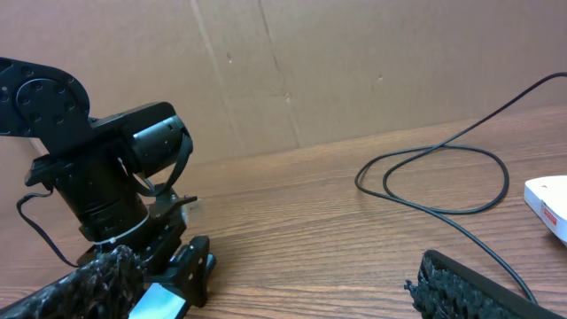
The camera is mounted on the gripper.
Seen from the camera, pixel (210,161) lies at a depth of 72.3 centimeters.
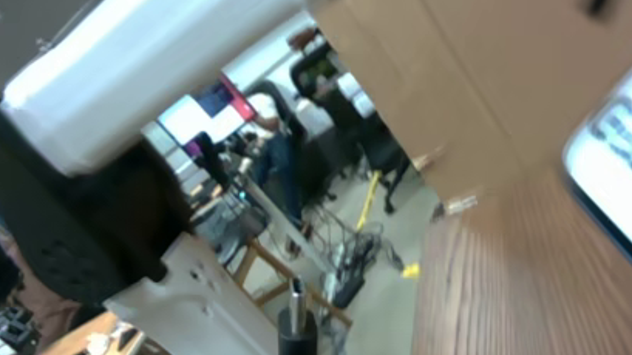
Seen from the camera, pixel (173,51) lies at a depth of 23.3 centimeters.
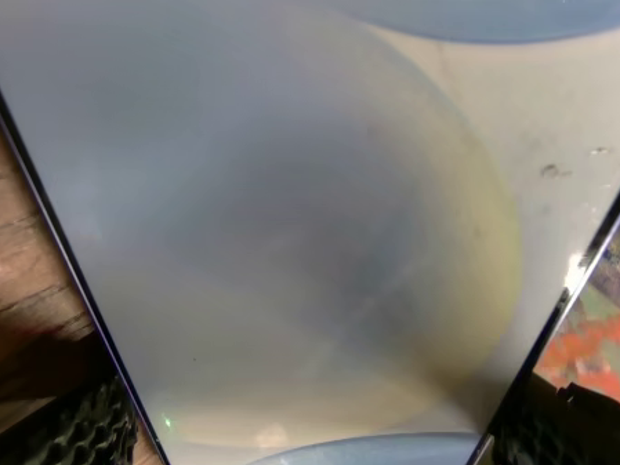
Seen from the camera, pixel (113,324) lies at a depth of 7.7 centimeters.
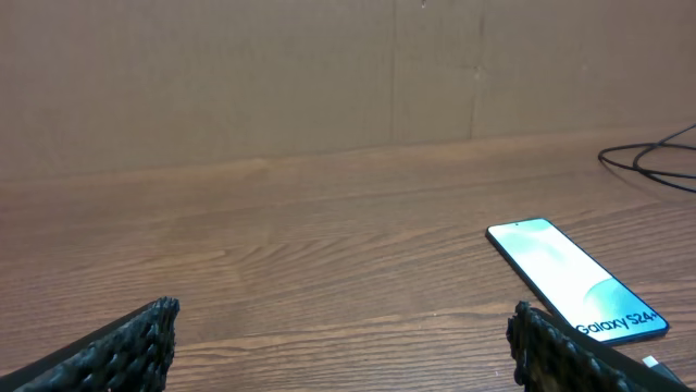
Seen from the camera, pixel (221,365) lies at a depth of 27.0 centimeters.
